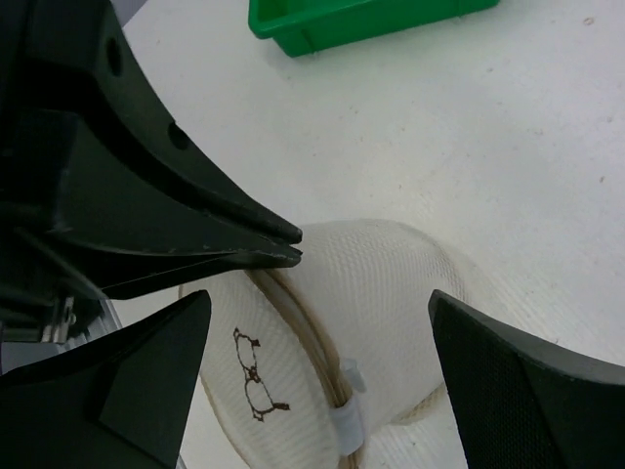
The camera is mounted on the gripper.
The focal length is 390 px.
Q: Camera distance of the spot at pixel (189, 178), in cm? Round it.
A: 11 centimeters
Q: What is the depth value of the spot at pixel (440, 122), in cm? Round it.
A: 35 centimeters
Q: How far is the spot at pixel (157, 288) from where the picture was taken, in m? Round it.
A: 0.15 meters
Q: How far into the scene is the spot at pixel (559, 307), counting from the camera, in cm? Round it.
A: 29 centimeters
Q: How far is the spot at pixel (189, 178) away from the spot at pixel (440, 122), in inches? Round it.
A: 12 inches
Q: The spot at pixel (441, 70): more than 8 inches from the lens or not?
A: yes
